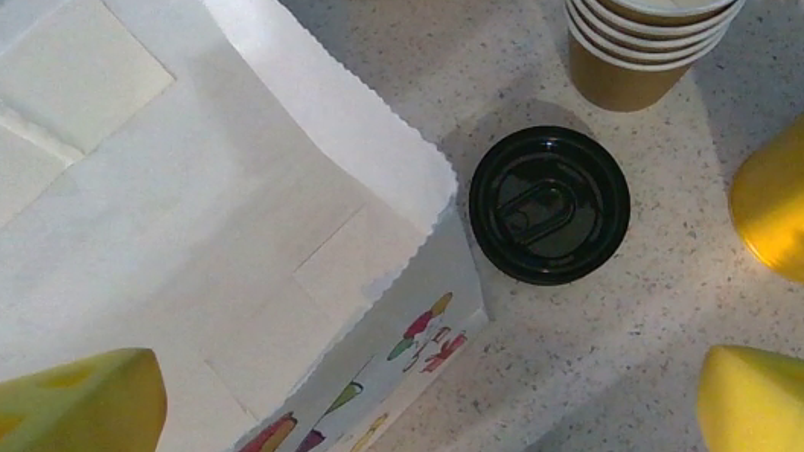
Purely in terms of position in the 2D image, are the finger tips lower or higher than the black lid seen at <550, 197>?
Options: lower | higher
lower
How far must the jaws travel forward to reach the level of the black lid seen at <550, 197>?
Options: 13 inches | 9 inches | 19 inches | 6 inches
9 inches
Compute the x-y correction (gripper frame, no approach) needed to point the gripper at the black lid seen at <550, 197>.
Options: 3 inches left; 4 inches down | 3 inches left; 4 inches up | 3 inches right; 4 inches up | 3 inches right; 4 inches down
3 inches right; 4 inches down
